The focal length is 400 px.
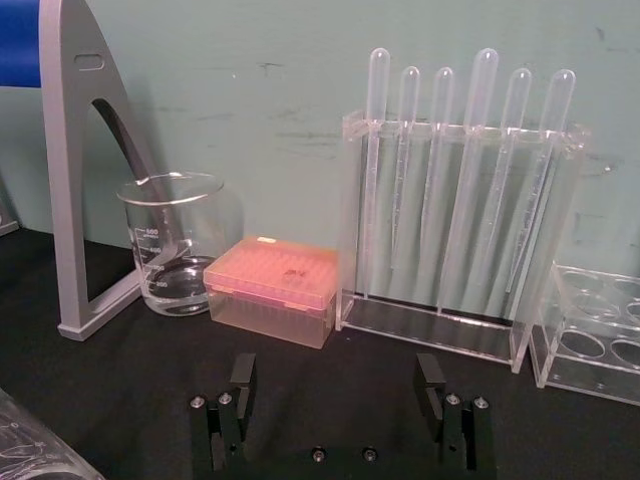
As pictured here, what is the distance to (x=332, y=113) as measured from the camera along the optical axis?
1.145 ft

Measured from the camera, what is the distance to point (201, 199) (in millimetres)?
333

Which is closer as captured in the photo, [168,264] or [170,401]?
[170,401]

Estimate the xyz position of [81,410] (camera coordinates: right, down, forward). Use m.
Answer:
(-0.169, 0.120, 0.276)

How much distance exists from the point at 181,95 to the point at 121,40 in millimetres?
79

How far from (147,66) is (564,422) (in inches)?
18.39

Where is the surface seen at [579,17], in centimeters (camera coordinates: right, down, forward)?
(17.5, -15.1, 26.6)

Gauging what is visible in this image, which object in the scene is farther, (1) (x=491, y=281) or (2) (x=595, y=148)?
(1) (x=491, y=281)

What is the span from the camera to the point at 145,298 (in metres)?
0.38

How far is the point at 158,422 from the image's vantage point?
0.27 meters

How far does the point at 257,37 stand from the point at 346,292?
241mm

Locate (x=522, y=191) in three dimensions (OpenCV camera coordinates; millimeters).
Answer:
(165, -40, 322)

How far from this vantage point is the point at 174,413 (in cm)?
27.5

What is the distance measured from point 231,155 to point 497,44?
9.96 inches

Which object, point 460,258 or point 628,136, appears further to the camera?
point 460,258

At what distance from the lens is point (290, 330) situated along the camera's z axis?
34.0 cm

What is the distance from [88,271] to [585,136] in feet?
1.59

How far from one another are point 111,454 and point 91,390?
0.211 ft

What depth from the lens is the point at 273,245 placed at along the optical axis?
395 mm

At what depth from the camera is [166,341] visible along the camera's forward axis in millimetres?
342

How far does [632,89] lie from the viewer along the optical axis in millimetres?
274
